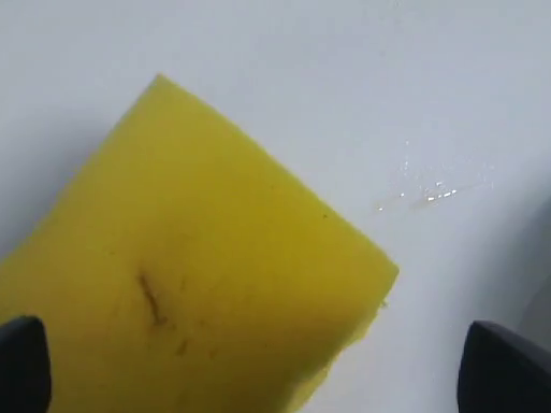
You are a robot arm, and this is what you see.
If pixels are streamed from the bottom row upward, does the sponge at (179,280) arrive before the faint wet glint at (431,194)? yes
A stop to keep the faint wet glint at (431,194) from being shoved away by the gripper should go on which side of the faint wet glint at (431,194), right or left, in the camera's view? right
If you edit the photo so the faint wet glint at (431,194) and the sponge at (179,280) trade places, would the sponge at (179,280) then be on the left or right of the faint wet glint at (431,194)? right
If the rule is 'grab the sponge at (179,280) unless it is farther from the camera than the faint wet glint at (431,194)', should the sponge at (179,280) be grabbed? yes
If the faint wet glint at (431,194) and the sponge at (179,280) were towed in a line straight toward the camera, would the sponge at (179,280) be in front? yes
